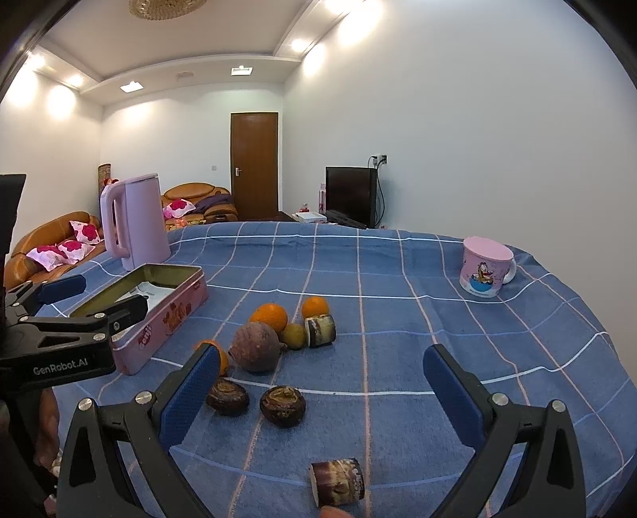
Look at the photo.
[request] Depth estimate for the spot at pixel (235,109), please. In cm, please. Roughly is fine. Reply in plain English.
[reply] It's about 345 cm away.
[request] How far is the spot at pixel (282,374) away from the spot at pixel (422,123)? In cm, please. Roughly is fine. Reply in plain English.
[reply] Roughly 156 cm.
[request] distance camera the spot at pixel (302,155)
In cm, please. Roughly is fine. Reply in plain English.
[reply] Maybe 317 cm.
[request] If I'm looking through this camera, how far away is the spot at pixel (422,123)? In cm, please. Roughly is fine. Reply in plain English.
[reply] I'd say 120 cm.
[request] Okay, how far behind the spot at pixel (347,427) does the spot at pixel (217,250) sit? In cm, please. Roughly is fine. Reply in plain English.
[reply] Close to 35 cm.
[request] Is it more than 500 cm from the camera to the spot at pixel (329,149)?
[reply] No
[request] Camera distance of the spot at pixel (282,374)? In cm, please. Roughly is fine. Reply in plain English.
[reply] The depth is 23 cm.
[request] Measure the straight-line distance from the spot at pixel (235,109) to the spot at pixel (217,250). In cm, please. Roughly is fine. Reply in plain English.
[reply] I'd say 432 cm.
